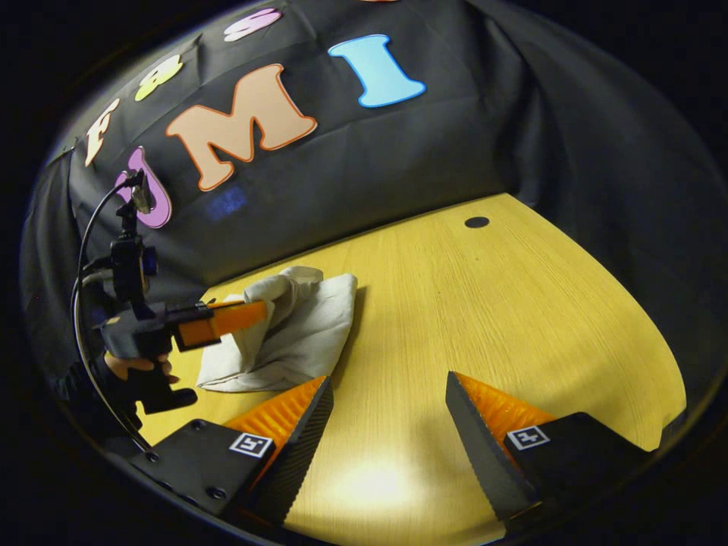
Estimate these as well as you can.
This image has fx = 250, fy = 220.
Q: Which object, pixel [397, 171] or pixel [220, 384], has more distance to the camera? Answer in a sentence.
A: That's pixel [397, 171].
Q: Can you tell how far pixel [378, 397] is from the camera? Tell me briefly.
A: About 246 millimetres from the camera.
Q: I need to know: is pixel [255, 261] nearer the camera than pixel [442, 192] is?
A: No
